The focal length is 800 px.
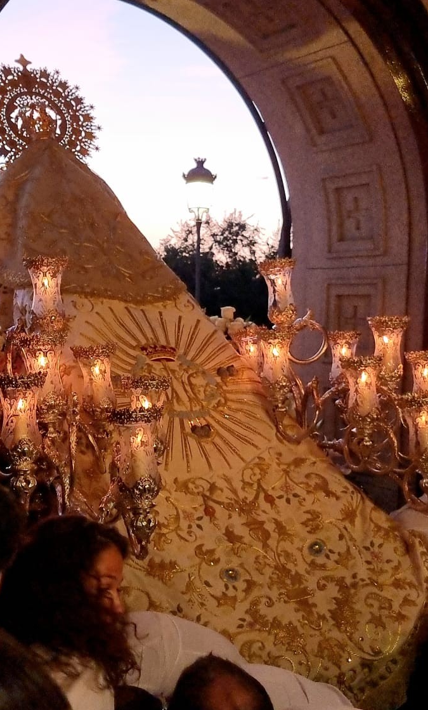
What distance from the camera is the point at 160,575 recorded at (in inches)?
111

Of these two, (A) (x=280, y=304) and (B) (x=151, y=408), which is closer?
(B) (x=151, y=408)

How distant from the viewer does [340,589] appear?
9.84 ft

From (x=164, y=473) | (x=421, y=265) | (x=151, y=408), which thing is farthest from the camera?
(x=421, y=265)

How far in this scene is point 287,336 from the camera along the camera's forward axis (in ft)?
10.0

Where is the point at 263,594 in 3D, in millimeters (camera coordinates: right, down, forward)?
(183, 885, 2891)

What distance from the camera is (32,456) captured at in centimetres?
220

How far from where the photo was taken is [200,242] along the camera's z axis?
6.69 meters

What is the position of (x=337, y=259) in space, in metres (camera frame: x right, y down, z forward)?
(0.85, -0.65, 5.65)

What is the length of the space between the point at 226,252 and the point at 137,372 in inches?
153

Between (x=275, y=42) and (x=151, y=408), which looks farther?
(x=275, y=42)

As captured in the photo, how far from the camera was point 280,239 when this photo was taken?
609 centimetres

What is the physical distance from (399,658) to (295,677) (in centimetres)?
62

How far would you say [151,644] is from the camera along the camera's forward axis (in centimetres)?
222

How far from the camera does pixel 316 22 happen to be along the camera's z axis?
491 cm

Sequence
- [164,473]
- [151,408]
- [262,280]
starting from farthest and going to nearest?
[262,280] → [164,473] → [151,408]

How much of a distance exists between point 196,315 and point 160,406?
1.39m

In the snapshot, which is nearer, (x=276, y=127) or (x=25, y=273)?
(x=25, y=273)

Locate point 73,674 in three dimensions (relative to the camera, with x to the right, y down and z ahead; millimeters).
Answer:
(-267, 608, 1471)

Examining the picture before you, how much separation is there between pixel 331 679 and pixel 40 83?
8.50 ft

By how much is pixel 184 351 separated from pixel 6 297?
803 millimetres

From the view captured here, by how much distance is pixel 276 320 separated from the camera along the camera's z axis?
10.3ft

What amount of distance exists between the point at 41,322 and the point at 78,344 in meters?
0.52
